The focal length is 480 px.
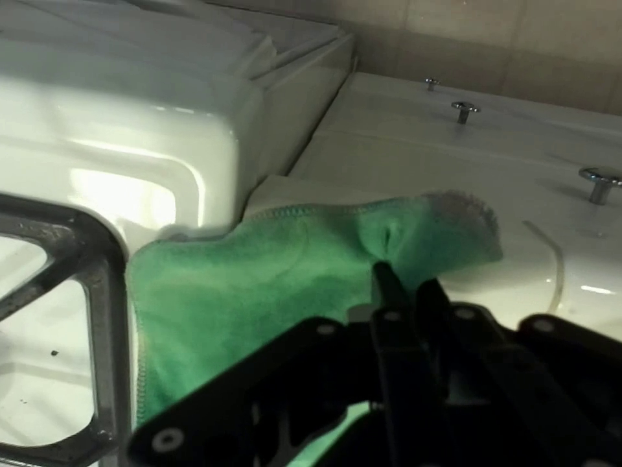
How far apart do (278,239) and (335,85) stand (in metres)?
0.476

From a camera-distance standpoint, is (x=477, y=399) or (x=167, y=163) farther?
(x=167, y=163)

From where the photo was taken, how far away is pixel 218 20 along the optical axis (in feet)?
0.984

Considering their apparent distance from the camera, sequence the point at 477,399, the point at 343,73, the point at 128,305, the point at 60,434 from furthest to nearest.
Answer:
the point at 343,73, the point at 60,434, the point at 128,305, the point at 477,399

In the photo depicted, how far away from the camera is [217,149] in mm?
168

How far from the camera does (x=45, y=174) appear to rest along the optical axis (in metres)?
0.184

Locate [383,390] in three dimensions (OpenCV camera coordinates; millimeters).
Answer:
(14, 30, 90)

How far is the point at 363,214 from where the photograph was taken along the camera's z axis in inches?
6.82

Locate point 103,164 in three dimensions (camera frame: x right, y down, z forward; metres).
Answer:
(-0.077, -0.026, 0.178)

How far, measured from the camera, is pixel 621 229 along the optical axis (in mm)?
243

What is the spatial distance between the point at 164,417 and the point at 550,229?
0.180m

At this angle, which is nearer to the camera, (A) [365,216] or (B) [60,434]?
(A) [365,216]

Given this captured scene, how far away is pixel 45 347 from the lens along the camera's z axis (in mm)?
262

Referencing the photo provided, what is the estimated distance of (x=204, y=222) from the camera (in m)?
0.180

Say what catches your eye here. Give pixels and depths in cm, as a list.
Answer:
- green towel [212,298]: 18.0 cm
- stove grate [89,253]: 19.1 cm

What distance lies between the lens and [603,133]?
0.606 metres

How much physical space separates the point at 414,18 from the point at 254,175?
92.3cm

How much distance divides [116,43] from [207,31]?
0.056m
